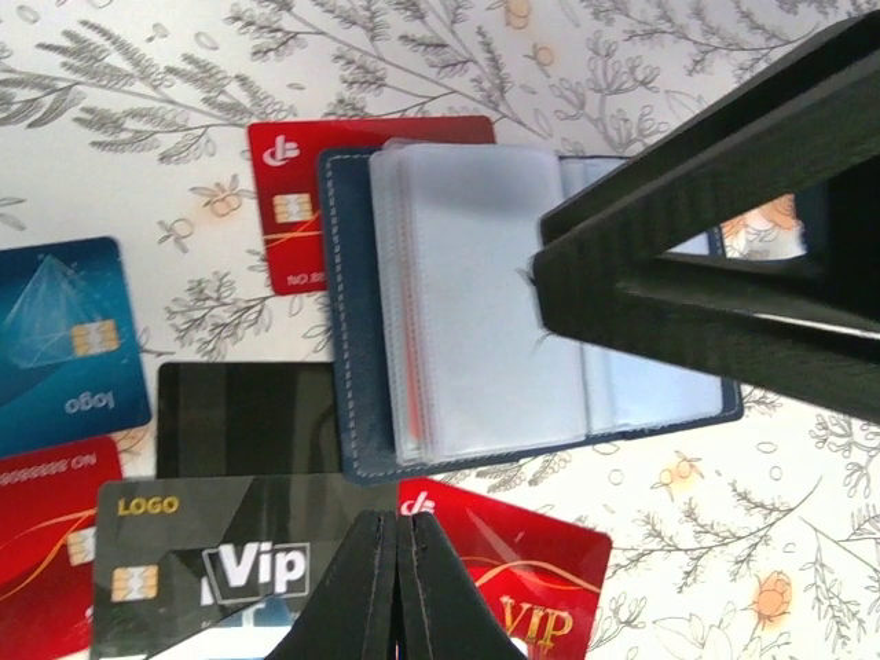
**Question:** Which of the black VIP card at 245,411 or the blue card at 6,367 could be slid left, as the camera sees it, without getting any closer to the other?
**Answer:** the blue card

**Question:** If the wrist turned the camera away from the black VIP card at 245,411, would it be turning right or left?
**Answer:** right

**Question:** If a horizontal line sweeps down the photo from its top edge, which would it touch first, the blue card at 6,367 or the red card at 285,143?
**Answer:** the red card

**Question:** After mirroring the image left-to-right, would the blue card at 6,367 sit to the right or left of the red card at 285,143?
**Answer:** right

